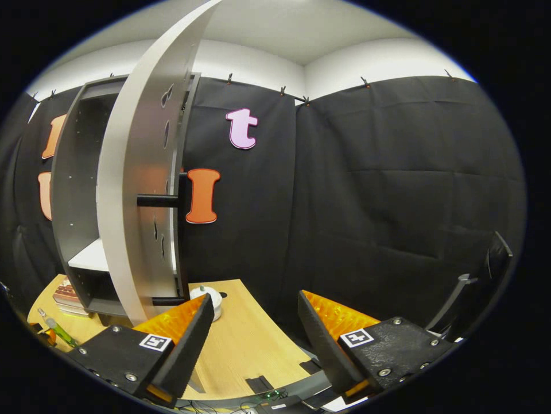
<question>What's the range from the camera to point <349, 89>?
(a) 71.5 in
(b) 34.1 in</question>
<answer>(b) 34.1 in</answer>
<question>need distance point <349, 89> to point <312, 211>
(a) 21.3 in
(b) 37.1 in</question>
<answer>(b) 37.1 in</answer>
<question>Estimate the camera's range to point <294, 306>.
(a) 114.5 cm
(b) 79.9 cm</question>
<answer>(a) 114.5 cm</answer>
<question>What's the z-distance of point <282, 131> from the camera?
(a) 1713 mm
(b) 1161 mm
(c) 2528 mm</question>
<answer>(b) 1161 mm</answer>
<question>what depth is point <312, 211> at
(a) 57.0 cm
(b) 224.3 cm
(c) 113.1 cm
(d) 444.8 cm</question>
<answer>(c) 113.1 cm</answer>
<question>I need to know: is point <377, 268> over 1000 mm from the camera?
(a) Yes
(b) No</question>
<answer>(b) No</answer>
